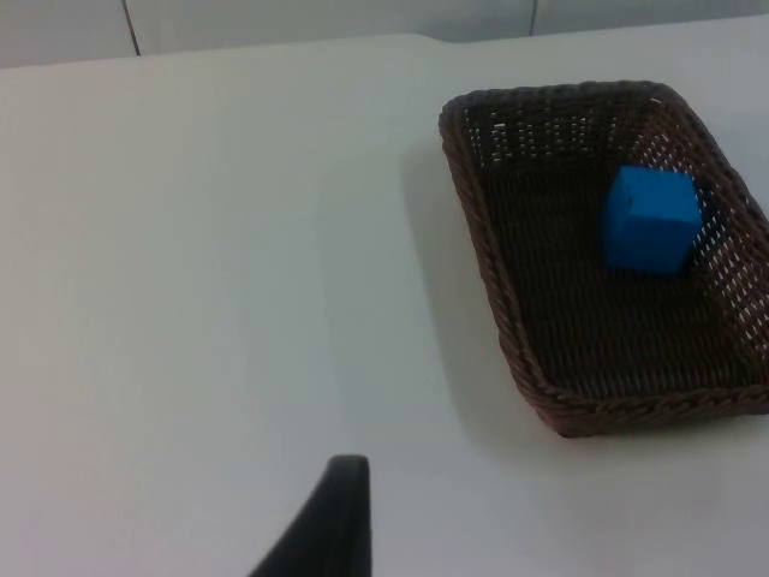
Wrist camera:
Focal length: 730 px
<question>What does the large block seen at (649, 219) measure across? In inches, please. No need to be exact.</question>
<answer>Just about 3 inches.</answer>
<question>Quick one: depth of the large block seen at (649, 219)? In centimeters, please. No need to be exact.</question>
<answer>The large block seen at (649, 219) sits about 49 centimeters away.</answer>
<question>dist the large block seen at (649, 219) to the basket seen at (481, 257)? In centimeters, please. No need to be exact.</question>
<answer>They're about 12 centimeters apart.</answer>
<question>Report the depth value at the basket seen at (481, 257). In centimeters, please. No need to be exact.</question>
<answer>I'd estimate 46 centimeters.</answer>
